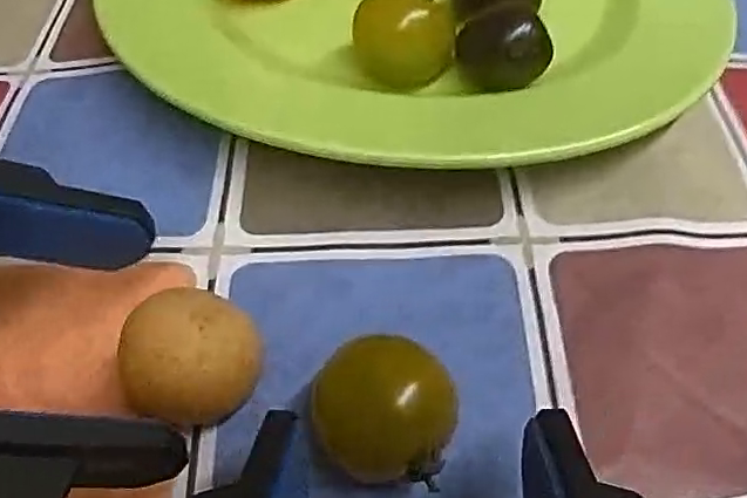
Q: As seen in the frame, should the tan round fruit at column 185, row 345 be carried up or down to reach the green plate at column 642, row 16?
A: up
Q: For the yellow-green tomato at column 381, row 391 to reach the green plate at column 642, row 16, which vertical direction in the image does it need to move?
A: up
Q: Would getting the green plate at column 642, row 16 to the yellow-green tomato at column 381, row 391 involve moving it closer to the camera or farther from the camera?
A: closer
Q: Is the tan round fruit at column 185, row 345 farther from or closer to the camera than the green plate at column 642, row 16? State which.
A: closer
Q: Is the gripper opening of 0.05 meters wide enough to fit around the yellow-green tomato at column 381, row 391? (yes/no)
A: yes
